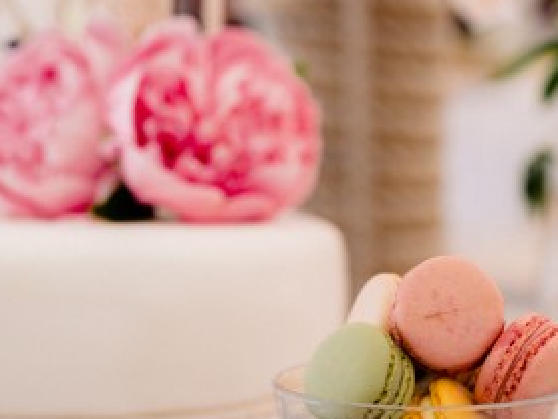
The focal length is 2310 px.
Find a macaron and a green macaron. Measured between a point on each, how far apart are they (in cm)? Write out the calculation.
Macaron: pixel (446, 313), depth ≈ 79.6 cm
Green macaron: pixel (359, 381), depth ≈ 79.2 cm
Gap in the image plane ≈ 3.8 cm
Depth gap = 79.6 - 79.2 = 0.4 cm
Straight-line distance = √(gap in the image plane² + depth gap²) = √(3.8² + 0.4²) = 3.8 cm
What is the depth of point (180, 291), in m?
0.973
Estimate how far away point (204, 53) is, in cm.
100.8
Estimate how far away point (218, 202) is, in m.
1.007
